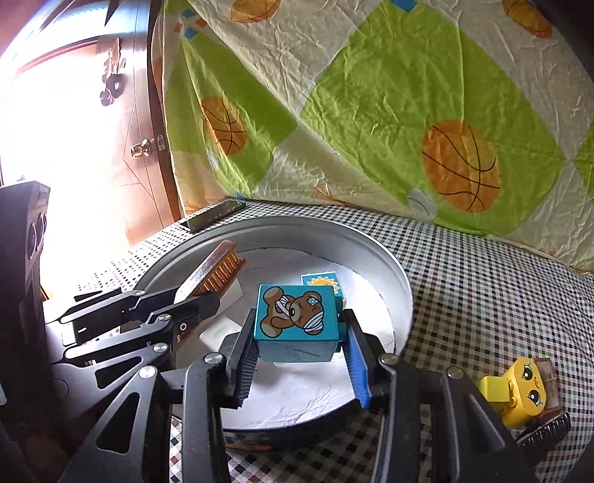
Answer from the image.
proximity winner the teal bear-print block near column 295, row 316 vs the brass knob near column 143, row 151	The teal bear-print block
the surface at column 310, row 225 z distance from camera	29.2 cm
the surface at column 381, row 351 depth	8.0 cm
the surface at column 280, row 396 depth value	15.8 cm
range to the surface at column 179, row 302	12.8 cm
distance to the surface at column 460, row 207 minus distance to the surface at column 169, row 333	22.6 cm
line length the brass knob near column 143, row 151 to the teal bear-print block near column 295, row 316	80.1 cm
the surface at column 272, row 241 depth estimate	31.7 cm
